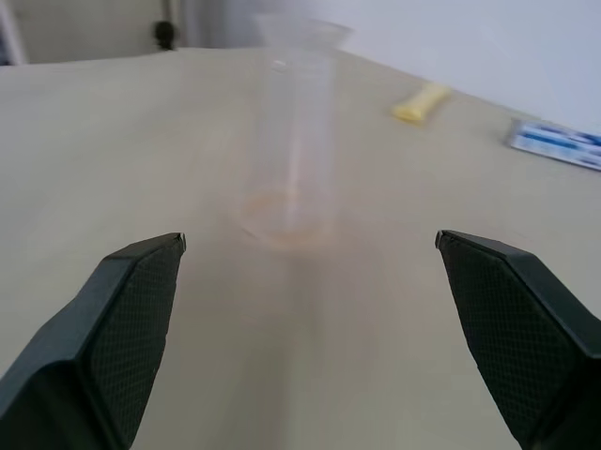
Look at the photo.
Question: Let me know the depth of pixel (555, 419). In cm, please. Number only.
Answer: 6.1

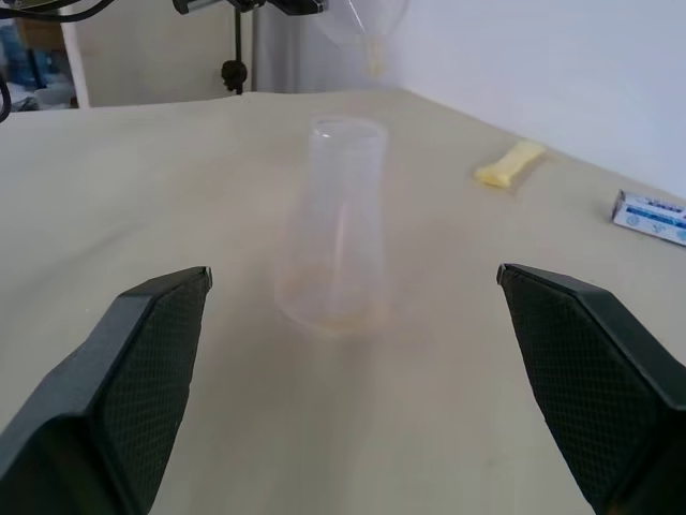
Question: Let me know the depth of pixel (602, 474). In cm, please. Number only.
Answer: 6.5

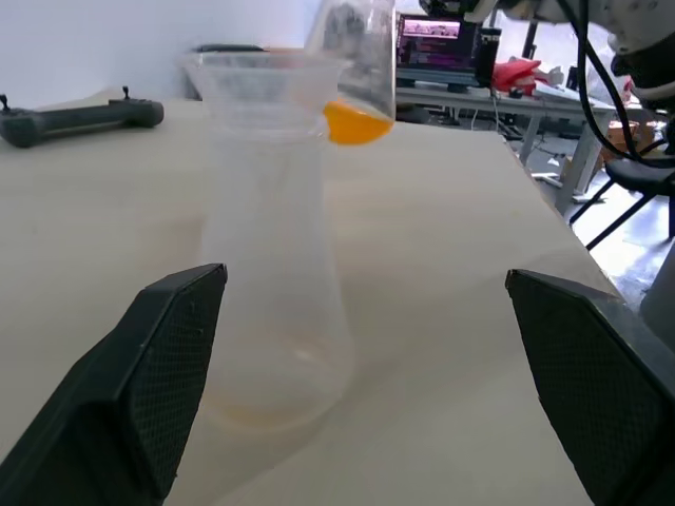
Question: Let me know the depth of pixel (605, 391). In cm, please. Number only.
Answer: 6.6

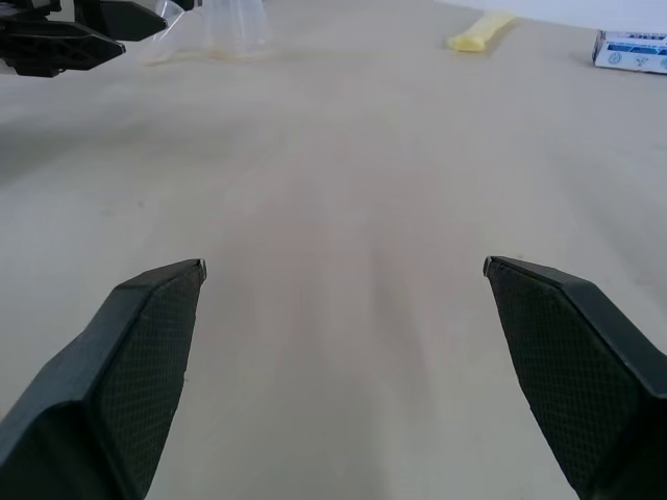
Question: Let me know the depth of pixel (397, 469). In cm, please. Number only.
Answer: 13.0

